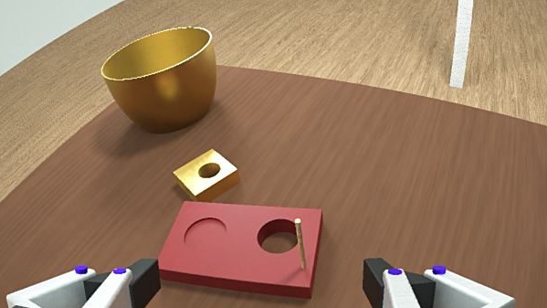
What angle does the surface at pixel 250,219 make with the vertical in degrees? 90
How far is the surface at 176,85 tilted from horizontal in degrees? 87
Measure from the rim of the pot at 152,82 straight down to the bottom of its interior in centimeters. 11
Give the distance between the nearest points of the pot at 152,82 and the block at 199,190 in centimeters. 10
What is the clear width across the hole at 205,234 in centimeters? 5
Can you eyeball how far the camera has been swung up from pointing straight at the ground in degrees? 51
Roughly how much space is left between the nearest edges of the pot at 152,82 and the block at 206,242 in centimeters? 17
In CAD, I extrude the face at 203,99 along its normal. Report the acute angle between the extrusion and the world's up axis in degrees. 73
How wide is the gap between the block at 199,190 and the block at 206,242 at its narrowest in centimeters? 1
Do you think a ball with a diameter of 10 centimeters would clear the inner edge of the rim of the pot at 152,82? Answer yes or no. yes
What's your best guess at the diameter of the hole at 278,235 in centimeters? 4
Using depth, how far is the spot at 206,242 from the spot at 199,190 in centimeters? 8
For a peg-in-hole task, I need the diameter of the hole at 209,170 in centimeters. 3
